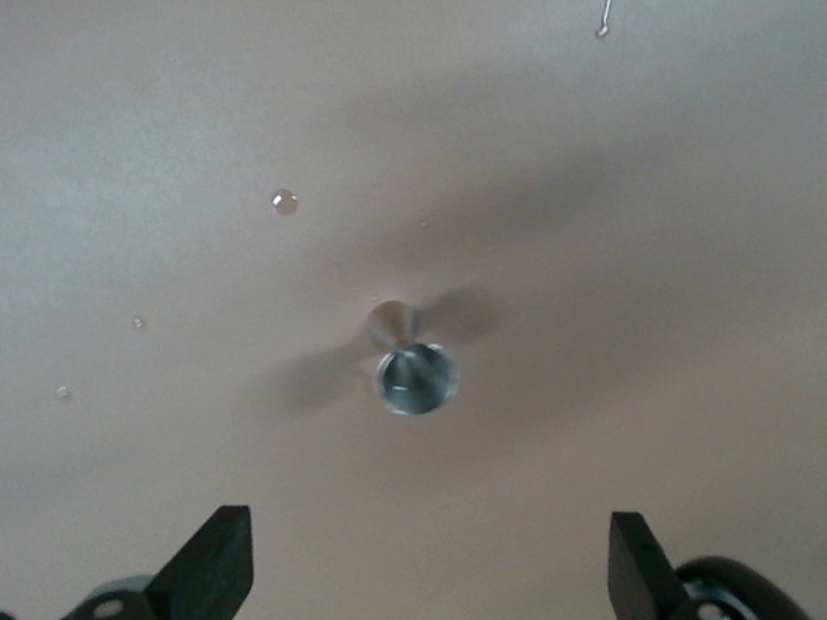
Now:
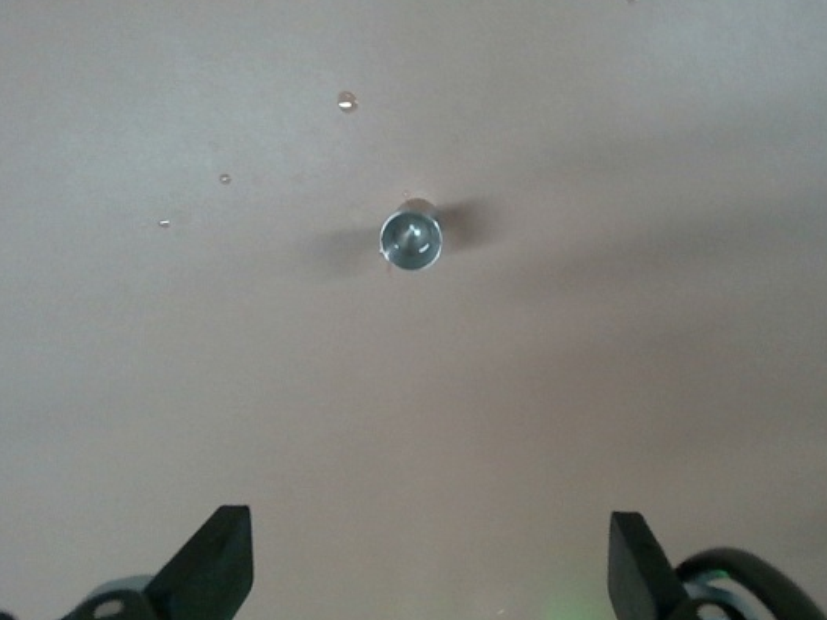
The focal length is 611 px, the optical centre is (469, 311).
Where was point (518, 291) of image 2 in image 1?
[521, 381]
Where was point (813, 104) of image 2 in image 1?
[798, 121]
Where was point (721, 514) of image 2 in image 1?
[758, 558]
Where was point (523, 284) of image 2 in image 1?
[525, 373]
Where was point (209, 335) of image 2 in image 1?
[153, 516]
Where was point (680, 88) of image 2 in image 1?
[664, 125]
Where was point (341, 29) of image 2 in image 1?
[262, 113]
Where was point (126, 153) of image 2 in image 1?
out of view
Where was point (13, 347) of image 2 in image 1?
out of view
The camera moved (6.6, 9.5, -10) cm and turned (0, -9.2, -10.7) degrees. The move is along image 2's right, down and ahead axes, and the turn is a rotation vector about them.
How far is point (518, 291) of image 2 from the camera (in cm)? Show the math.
Same point in image 1: (521, 381)
Lens distortion: small
With the camera's turn undone = (521, 381) rotated by (0, 9.2, 10.7) degrees = (607, 401)
Shift in y = 401 - 291 = 110 px
Pixels from centre = 401 - 311 = 90 px
Depth = (focal length * move down - pixels from centre * move ahead) / shift = (611 * 9.5 - 90 * (-10)) / 110 = (5804.5 - (-900)) / 110 = 6704.5 / 110 = 61.0 cm
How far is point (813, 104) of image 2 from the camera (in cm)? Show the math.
Same point in image 1: (798, 121)
Lens distortion: small
With the camera's turn undone = (798, 121) rotated by (0, 9.2, 10.7) degrees = (972, 181)
Shift in x = 972 - 813 = 159 px
Pixels from centre = 972 - 469 = 503 px
Depth = (focal length * move right - pixels from centre * move ahead) / shift = (611 * 6.6 - 503 * (-10)) / 159 = (4032.6 - (-5030)) / 159 = 9062.6 / 159 = 57.0 cm
